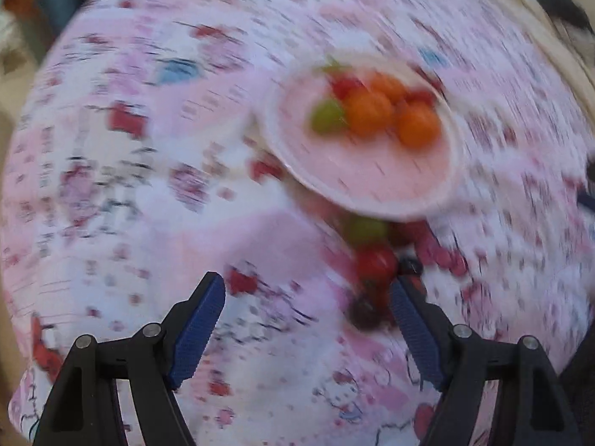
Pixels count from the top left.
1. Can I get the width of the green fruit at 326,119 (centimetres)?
3.0 cm
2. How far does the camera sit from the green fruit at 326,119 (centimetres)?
21.2 cm
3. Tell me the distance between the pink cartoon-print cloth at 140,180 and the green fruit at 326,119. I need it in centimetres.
16.4 cm
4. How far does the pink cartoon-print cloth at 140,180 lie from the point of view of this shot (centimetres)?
18.2 cm
